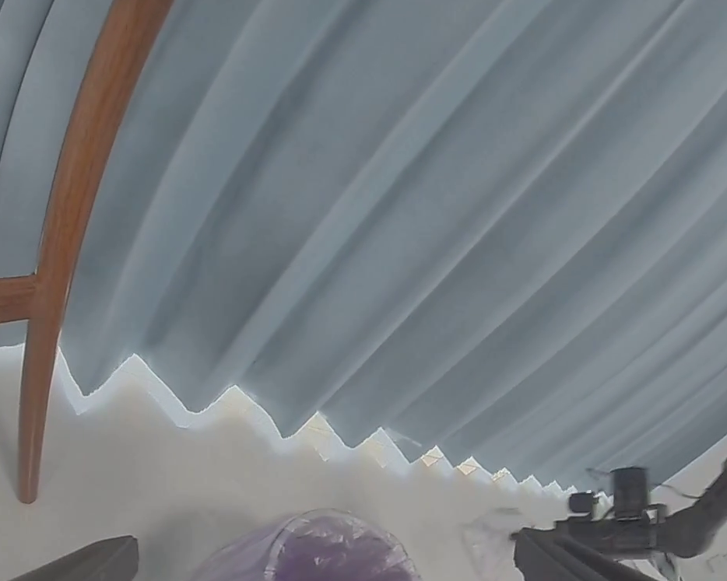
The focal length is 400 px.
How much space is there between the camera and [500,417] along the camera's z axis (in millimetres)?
1025

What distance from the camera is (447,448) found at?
1113mm

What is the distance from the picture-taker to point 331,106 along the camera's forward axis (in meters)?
0.495

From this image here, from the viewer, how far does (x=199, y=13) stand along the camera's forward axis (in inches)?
15.49

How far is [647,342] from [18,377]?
1.405 meters

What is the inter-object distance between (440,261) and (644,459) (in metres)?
1.720

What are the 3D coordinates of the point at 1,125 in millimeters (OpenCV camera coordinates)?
(-407, -207, 345)

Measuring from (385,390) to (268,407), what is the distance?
250 millimetres

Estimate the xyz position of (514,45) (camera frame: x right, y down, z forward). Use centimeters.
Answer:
(21.8, -35.1, 52.5)

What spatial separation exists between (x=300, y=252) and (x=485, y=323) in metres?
0.371

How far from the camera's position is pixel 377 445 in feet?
3.336

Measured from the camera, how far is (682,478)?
1.890 m

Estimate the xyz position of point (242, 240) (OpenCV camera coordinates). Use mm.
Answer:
(-177, -76, 580)

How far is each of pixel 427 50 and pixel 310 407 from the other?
62.8cm

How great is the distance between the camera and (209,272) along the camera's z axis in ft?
2.008

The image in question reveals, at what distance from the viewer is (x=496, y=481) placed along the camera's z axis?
4.186 feet

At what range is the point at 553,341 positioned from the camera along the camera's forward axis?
822mm

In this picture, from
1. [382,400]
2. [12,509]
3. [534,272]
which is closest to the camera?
[12,509]

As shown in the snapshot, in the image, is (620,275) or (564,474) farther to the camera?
(564,474)

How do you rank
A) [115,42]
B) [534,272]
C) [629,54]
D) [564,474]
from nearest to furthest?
[115,42], [629,54], [534,272], [564,474]

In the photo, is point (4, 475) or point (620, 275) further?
point (620, 275)

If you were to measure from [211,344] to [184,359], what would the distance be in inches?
3.11

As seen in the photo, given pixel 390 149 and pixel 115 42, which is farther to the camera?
pixel 390 149
